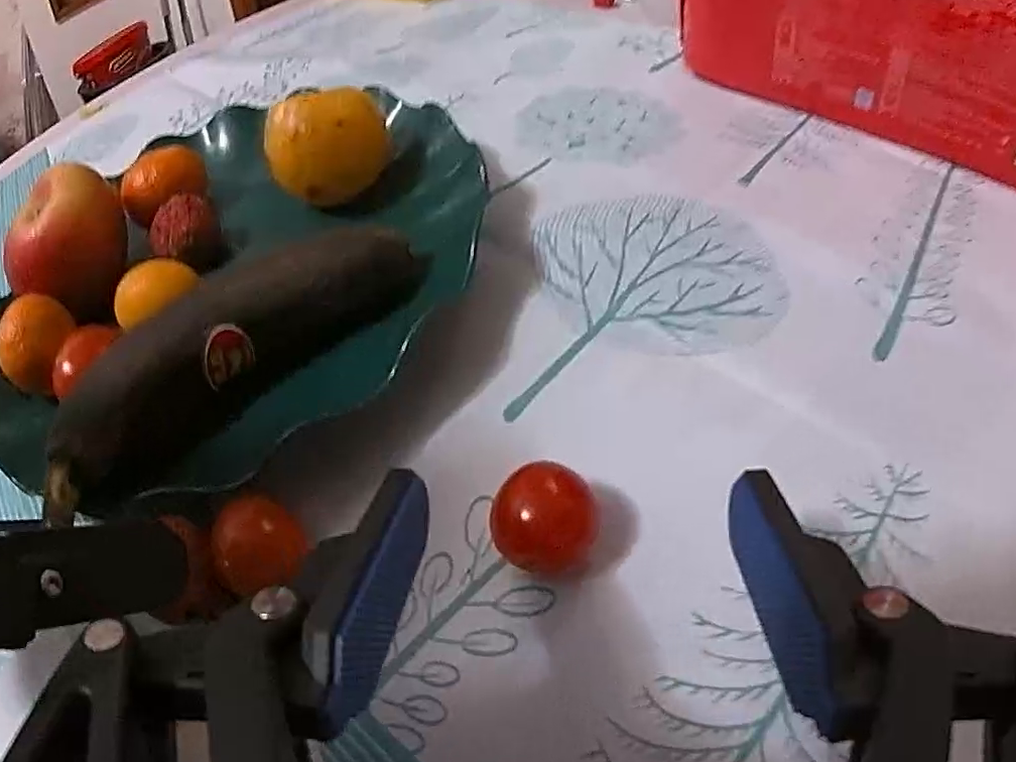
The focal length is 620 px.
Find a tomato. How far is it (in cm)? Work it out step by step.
Location: (544, 510)
Endpoints: (495, 496), (594, 540)
Span in pixels = √((594 - 495)² + (540 - 496)²) = 108 px
True span ≈ 2.6 cm
Distance from the camera = focal length × true span / span in pixels = 620 × 2.6 / 108 = 14.9 cm
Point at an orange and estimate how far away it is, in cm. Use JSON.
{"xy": [326, 142], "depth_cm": 22.4}
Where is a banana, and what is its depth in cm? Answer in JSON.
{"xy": [185, 370], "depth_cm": 16.3}
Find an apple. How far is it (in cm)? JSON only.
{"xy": [69, 233], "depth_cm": 18.4}
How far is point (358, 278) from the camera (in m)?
0.193
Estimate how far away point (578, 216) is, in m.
0.250
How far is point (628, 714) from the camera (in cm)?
12.4
